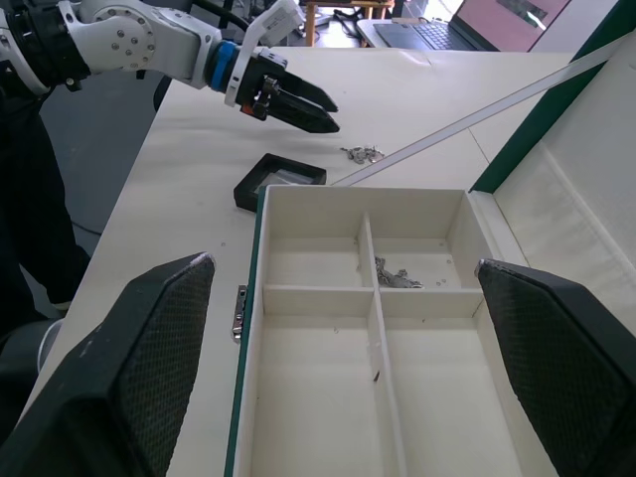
<question>I'd like to know the distance between the surface at (594, 270) and the surface at (435, 230). I need it in millimeters.</question>
<answer>129</answer>
<question>how far apart the surface at (503, 157) and the surface at (568, 272)
I need it in millimeters.</question>
<answer>101</answer>
<question>The surface at (30, 44) further away than the surface at (594, 270)?</question>
<answer>Yes</answer>
<question>Distance of the surface at (503, 157) from the lens (millimeters)?</question>
<answer>288</answer>
<question>Estimate the real-world distance between the surface at (600, 335) and the surface at (30, 44). I need it in millimeters.</question>
<answer>414</answer>
<question>How far away does the surface at (600, 335) sit from the point where this was shot (millimeters)?</question>
<answer>64</answer>
